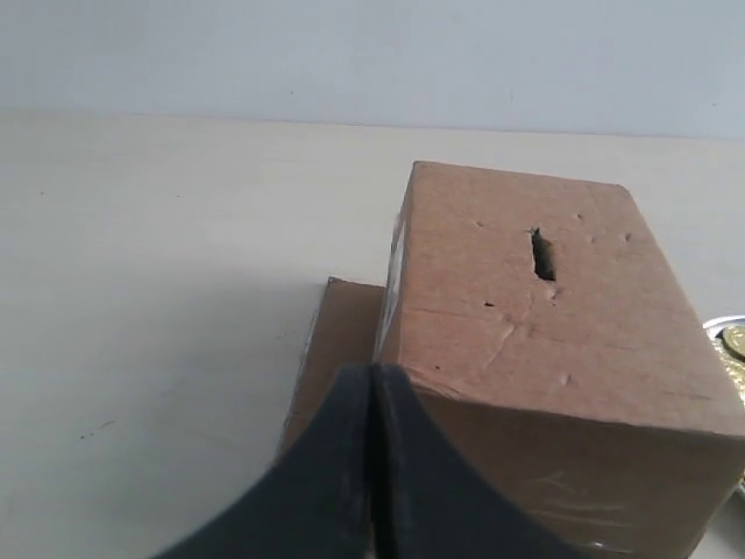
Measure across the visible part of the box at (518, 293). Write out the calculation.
True span ≈ 22.2 cm
Edge pixels: (412, 173), (713, 514)
Span in the image = √((713 − 412)² + (514 − 173)²) = 455 px
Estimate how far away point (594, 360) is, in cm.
23.1
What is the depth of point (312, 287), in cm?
41.9
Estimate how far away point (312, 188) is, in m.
0.536
